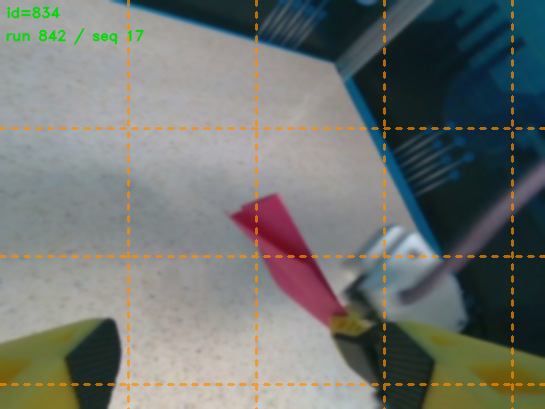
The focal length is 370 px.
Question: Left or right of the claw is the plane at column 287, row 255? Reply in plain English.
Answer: Going by the photo, right.

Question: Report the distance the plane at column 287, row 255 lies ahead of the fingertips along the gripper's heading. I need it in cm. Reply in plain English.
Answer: Approx. 18.5 cm.

